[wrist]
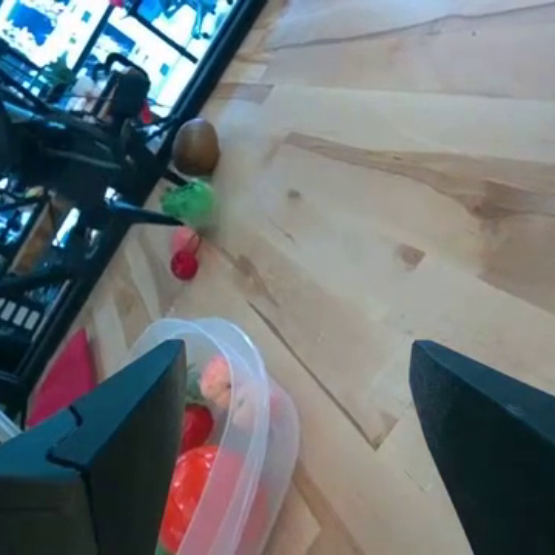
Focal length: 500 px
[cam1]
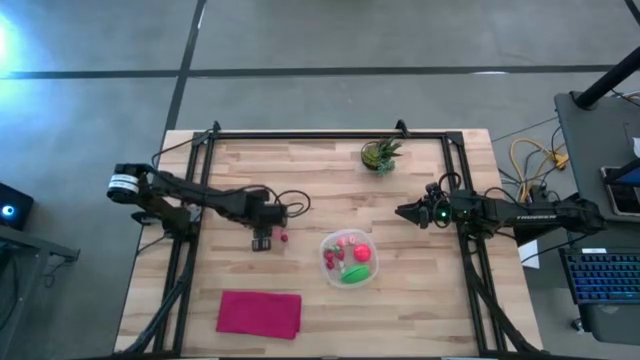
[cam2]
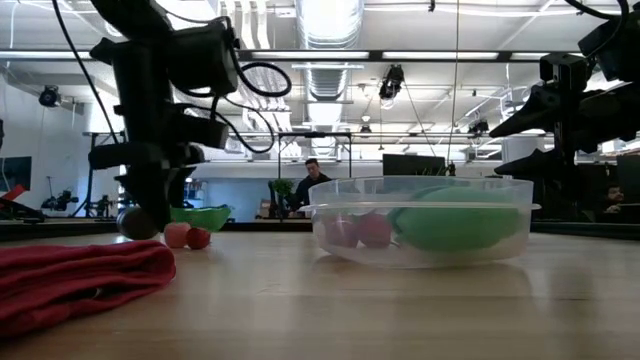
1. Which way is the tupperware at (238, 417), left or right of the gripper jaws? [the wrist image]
My answer: left.
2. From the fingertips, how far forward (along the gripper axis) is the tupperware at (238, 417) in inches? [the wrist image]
I'd say 3.8 in.
